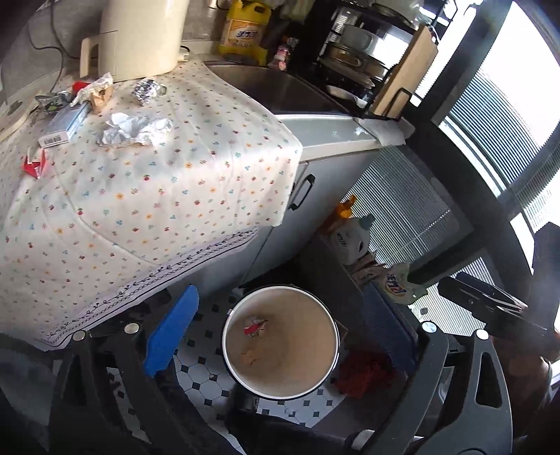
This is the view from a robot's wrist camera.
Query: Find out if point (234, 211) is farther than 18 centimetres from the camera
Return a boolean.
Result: true
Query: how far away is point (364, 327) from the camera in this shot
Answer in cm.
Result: 91.8 centimetres
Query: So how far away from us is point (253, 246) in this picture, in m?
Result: 0.635 metres
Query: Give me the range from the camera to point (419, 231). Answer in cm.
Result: 70.9 centimetres
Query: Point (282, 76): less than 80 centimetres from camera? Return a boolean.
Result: true
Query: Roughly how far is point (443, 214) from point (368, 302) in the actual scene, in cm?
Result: 73.9 centimetres
